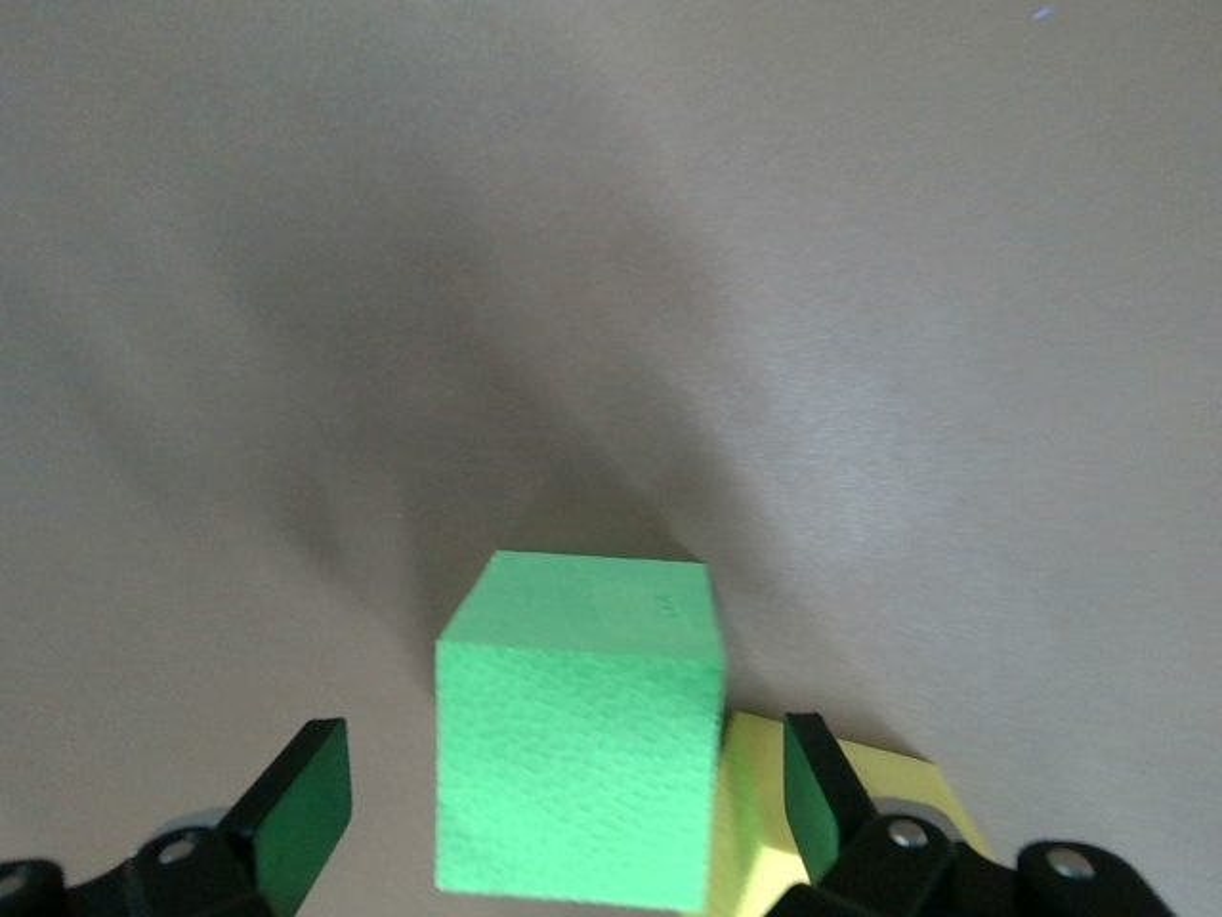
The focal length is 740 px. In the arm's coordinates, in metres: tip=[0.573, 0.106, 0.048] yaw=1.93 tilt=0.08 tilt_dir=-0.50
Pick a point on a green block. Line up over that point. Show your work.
Green block: at (583, 744)
Going straight down, the gripper lands at: (566, 730)
Offset right in the picture ~ 0.004 m
Offset up in the picture ~ 0.000 m
Picture right, in the arm's axes = (cos(yaw), sin(yaw)) = (cos(1.93), sin(1.93)) = (-0.352, 0.936)
Picture up, in the arm's axes = (-sin(yaw), cos(yaw)) = (-0.936, -0.352)
Move = offset right * picture right + offset up * picture up = 0.004 * (-0.352, 0.936) + 0.000 * (-0.936, -0.352) = (-0.001, 0.004) m
Target = tip + move = (0.573, 0.106) + (-0.001, 0.004) = (0.572, 0.110) m
Length of the move = sqrt((-0.001)**2 + 0.004**2) = 0.004 m
Lined up before the move (within 0.02 m)? 0.004 < 0.02, so yes
